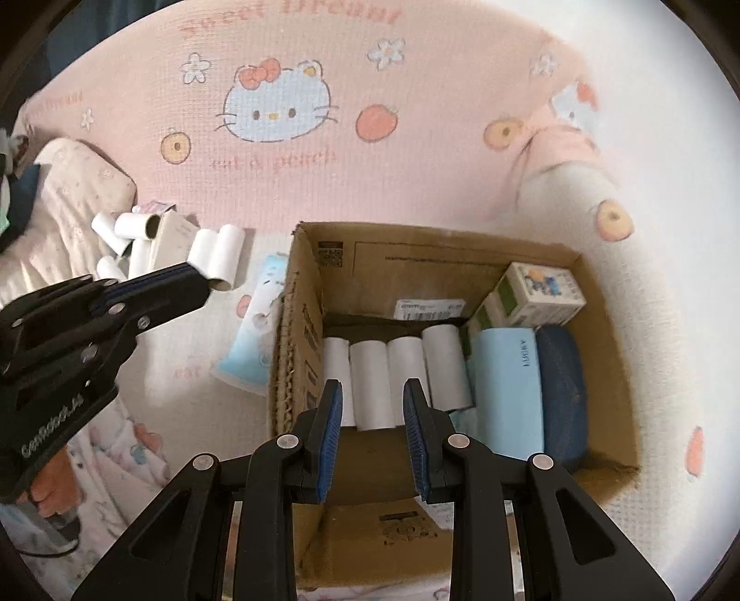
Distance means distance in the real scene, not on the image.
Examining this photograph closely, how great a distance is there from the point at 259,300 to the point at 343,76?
13.58 inches

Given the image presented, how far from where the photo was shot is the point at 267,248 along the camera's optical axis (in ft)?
1.36

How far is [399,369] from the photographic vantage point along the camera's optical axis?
0.30 metres

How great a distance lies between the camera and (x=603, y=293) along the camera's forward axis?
0.702 ft

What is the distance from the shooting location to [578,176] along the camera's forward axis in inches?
9.99

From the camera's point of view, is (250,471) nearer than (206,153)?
Yes

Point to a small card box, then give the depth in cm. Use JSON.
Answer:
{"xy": [174, 238], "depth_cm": 37.2}

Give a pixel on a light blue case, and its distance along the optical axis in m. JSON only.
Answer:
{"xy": [509, 384], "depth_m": 0.217}

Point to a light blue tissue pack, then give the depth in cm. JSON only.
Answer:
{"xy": [257, 328], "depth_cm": 31.3}

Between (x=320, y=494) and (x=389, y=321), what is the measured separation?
25.1 centimetres

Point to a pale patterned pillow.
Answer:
(70, 208)

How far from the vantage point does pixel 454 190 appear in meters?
0.43

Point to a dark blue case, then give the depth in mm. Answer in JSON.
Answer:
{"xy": [564, 389], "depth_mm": 213}

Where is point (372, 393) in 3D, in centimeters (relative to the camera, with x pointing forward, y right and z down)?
(28.9, 0.2, 8.7)

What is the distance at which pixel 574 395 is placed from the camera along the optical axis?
210mm

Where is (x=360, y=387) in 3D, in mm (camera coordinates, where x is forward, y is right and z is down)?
(291, -11, 81)

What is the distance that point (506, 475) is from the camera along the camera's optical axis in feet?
0.22

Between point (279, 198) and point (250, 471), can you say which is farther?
point (279, 198)

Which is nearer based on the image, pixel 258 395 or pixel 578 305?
pixel 578 305

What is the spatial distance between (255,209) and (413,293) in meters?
0.32

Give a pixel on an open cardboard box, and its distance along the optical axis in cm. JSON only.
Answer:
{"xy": [597, 296], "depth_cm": 21.7}

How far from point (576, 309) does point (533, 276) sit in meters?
0.06

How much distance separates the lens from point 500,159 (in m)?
0.39
